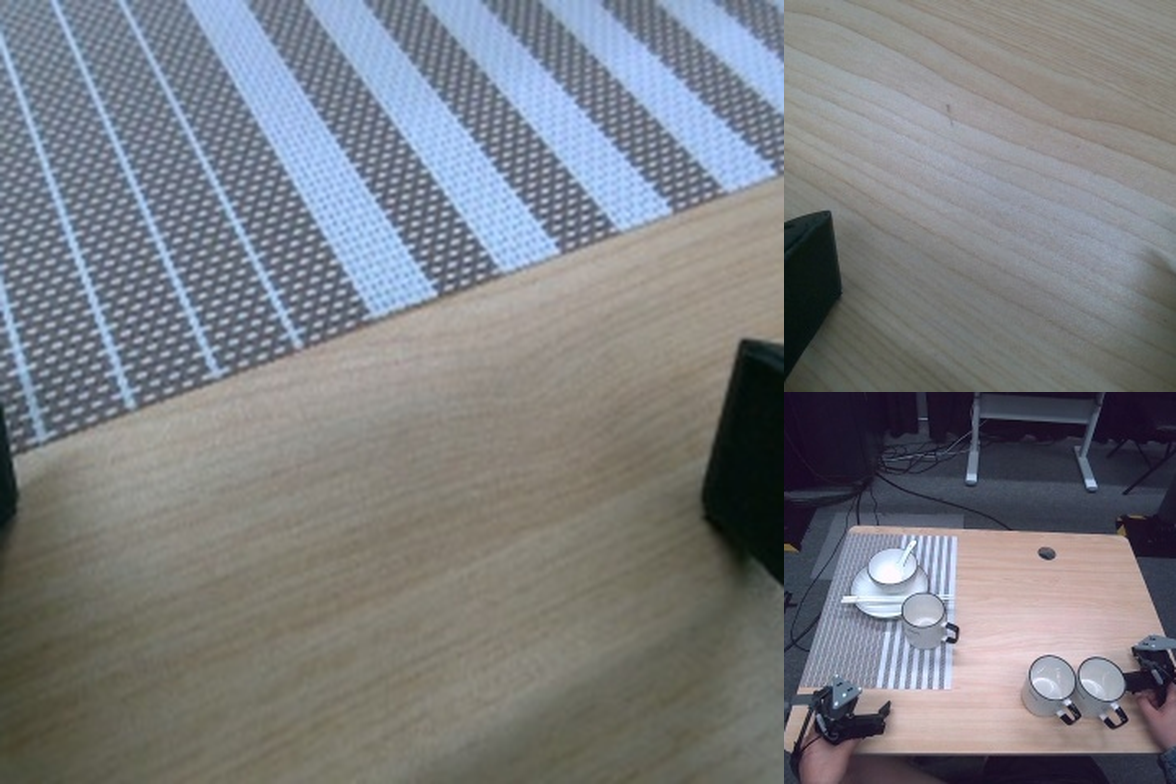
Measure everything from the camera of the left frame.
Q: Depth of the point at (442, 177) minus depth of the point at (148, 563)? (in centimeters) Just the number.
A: 3.7
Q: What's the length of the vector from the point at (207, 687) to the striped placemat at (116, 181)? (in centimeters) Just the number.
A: 8.5
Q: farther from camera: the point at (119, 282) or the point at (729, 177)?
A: point at (729, 177)
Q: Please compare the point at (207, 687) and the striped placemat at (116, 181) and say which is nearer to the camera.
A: point at (207, 687)
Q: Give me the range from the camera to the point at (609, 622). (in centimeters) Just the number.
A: 9.3
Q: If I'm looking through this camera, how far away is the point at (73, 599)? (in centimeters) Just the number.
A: 8.6
